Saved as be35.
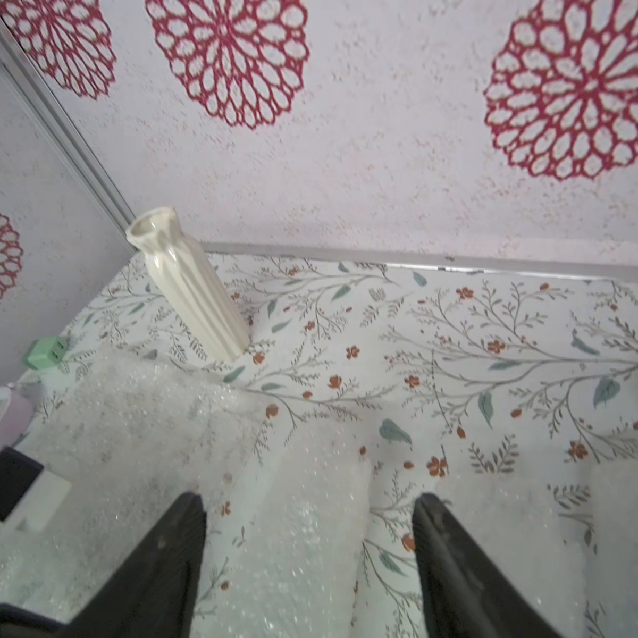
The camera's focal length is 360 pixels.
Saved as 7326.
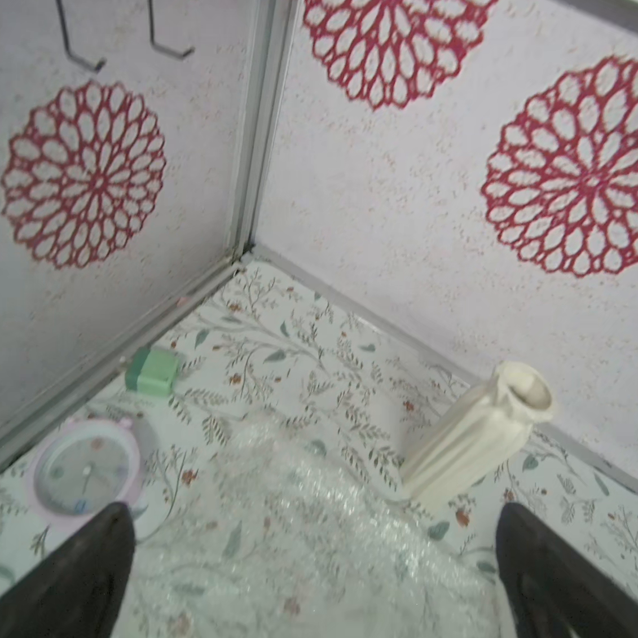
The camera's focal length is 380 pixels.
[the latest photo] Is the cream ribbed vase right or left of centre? right
